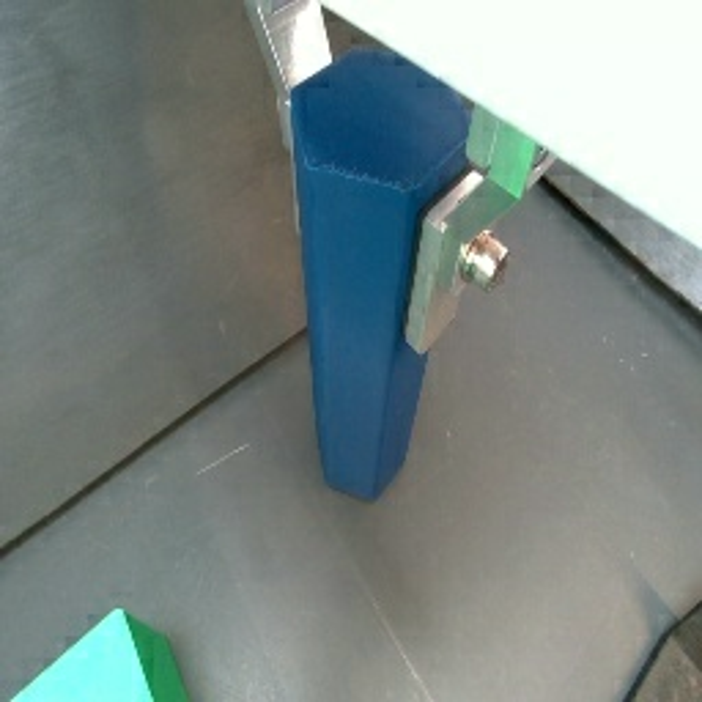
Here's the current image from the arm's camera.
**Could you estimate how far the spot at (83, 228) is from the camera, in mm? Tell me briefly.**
Approximately 204 millimeters.

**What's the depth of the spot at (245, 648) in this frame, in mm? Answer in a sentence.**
It's about 194 millimeters away.

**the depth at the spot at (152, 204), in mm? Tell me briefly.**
217 millimeters or so.

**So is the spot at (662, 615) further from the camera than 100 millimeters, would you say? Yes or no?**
Yes

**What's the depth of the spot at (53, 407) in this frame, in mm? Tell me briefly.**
About 206 millimeters.

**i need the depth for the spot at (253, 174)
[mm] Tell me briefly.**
Roughly 238 millimeters from the viewpoint.

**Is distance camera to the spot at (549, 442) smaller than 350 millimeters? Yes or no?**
Yes

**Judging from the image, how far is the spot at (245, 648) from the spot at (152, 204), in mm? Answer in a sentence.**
I'd say 168 millimeters.

